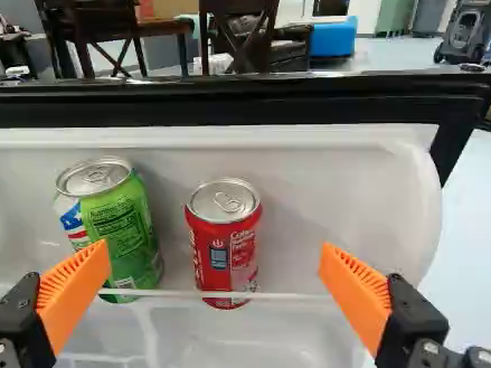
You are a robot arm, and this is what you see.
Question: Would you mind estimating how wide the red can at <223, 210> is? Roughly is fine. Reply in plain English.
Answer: Looks like 2 inches.

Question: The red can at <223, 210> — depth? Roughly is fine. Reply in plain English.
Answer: That's 7 inches.

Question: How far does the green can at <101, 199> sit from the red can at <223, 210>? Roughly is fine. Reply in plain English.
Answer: Roughly 3 inches in a straight line.

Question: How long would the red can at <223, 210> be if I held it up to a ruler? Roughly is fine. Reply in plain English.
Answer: Roughly 3 inches at its longest.

